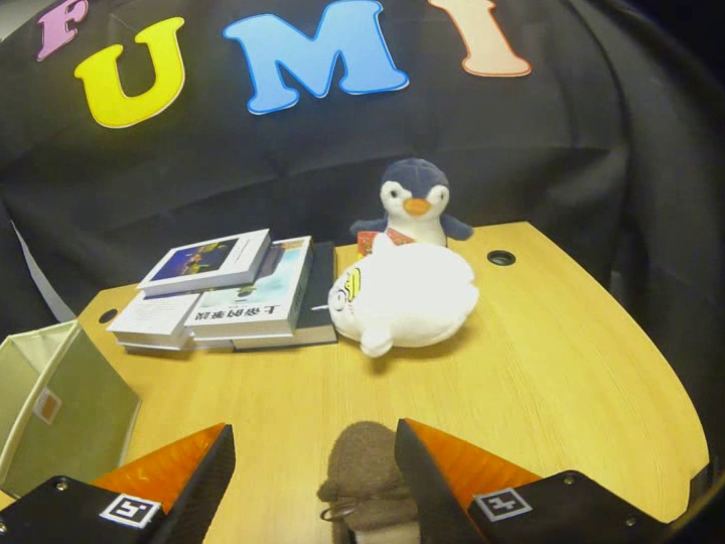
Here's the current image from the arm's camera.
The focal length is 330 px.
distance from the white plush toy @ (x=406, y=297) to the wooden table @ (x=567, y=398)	24.6 cm
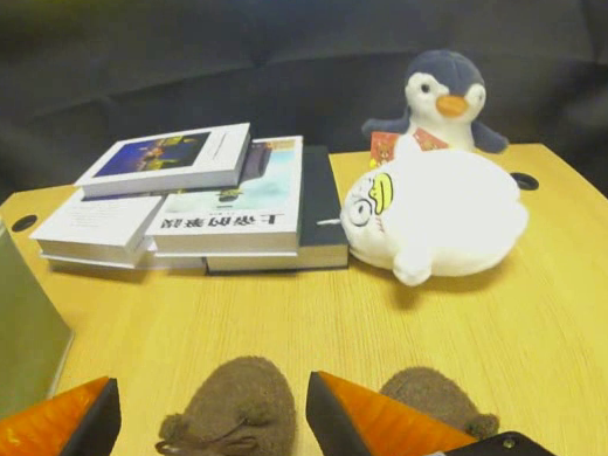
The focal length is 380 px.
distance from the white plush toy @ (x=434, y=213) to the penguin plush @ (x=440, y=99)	16.7 cm
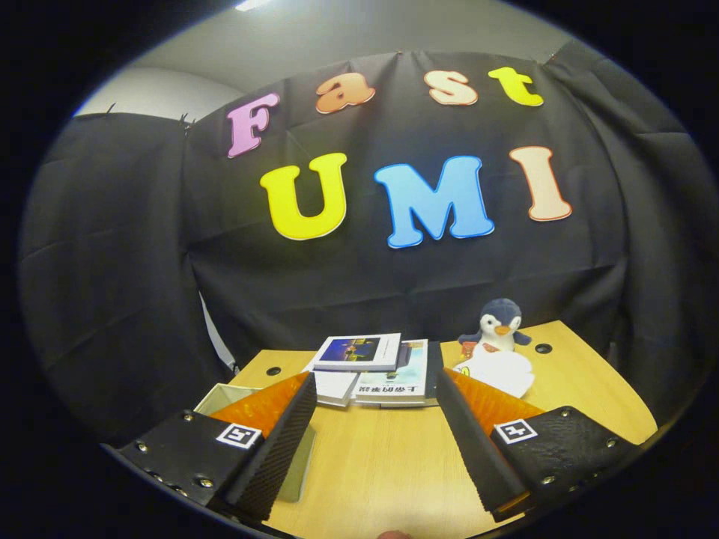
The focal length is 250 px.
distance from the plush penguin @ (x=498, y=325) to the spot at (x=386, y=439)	36.4 cm
